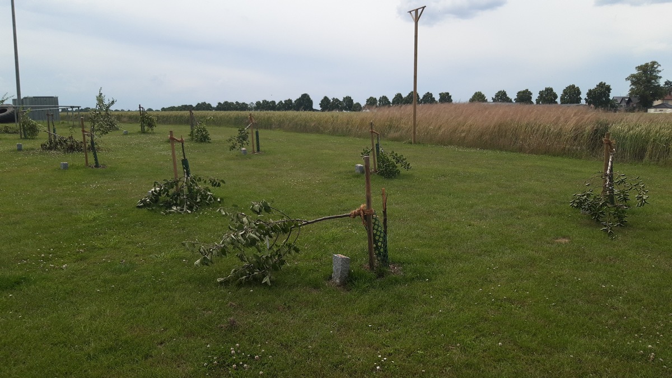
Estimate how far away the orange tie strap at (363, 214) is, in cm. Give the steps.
Opposite edges: (349, 213), (367, 224)
True size ≈ 23.2 cm
Size in pixels = √((367 − 349)² + (224 − 213)²) = 21 px
Focal length ≈ 450 px
Depth = focal length × true size / size in pixels = 450 × 23.2 / 21 = 497.1 cm
